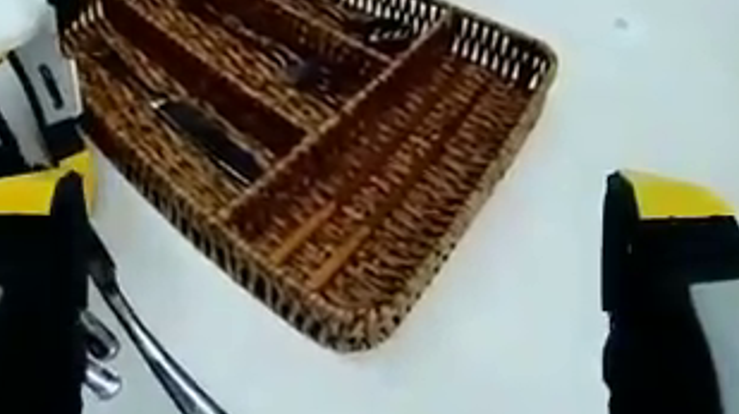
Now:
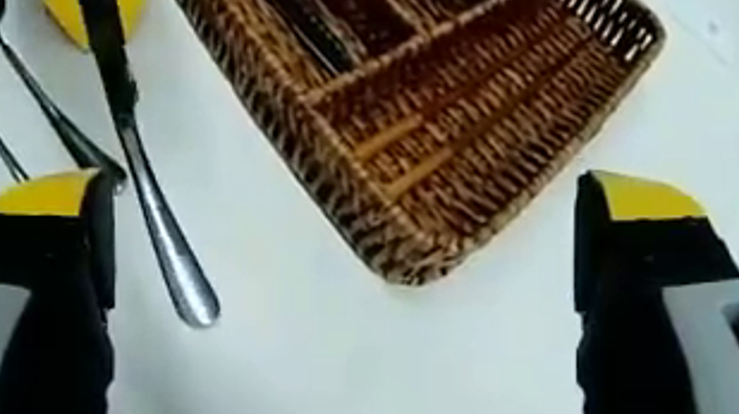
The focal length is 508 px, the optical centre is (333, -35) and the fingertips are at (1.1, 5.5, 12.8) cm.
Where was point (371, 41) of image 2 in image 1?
[276, 147]
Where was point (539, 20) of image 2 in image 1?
[435, 79]
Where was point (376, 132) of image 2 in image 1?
[297, 227]
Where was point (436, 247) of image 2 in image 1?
[357, 318]
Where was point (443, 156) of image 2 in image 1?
[363, 233]
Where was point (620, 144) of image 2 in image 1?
[543, 170]
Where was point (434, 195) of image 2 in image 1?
[362, 269]
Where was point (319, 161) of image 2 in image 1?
[244, 268]
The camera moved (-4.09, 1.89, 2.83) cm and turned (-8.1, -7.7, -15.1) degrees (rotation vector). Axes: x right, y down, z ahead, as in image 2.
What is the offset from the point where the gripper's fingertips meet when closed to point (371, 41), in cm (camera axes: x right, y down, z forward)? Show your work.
Match in image 1: (276, 147)
Lens distortion: too large to triangulate
Depth by eye ≈ 30.0 cm
Right of the camera = (x − centre x) × depth ÷ focal length = (371 − 333) × 30.0 ÷ 508 = 2.2 cm
Down from the camera = (y − centre y) × depth ÷ focal length = (41 − (-35)) × 30.0 ÷ 508 = 4.5 cm
From the fingertips = (right, down, depth) − fingertips = (2.2, 4.5, 30.0) − (1.1, 5.5, 12.8) = (1.1, -1.0, 17.2) cm
Between the fingers? no
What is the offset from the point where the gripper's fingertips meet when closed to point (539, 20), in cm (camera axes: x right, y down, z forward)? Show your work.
Match in image 1: (435, 79)
Lens distortion: too large to triangulate
Depth by eye ≈ 35.3 cm
Right of the camera ≈ 15.2 cm
Down from the camera ≈ 4.0 cm
From the fingertips = (right, down, depth) − fingertips = (15.2, 4.0, 35.3) − (1.1, 5.5, 12.8) = (14.1, -1.5, 22.5) cm
Between the fingers? no
